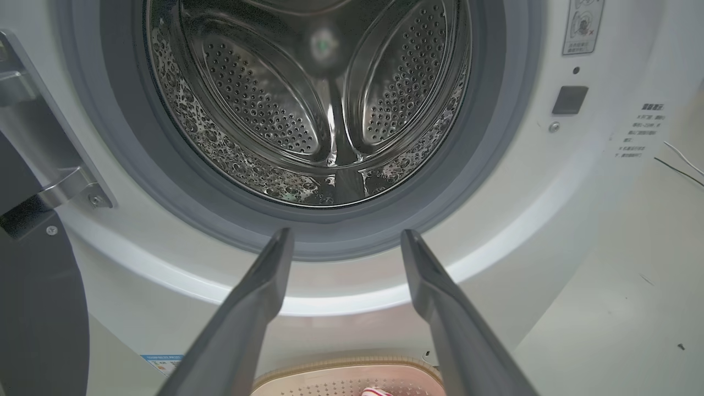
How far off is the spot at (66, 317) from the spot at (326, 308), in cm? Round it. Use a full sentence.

The direct distance between the spot at (326, 308) and the spot at (66, 317) works out to 24 cm.

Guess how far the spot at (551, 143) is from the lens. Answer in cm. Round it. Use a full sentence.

From where the picture was taken, the spot at (551, 143) is about 23 cm away.

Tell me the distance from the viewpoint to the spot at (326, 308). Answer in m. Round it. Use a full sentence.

The z-distance from the camera to the spot at (326, 308) is 0.34 m.

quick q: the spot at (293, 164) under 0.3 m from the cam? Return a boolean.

False

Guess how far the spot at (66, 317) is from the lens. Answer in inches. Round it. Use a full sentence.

The z-distance from the camera to the spot at (66, 317) is 8 in.

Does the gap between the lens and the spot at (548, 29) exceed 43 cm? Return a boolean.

False

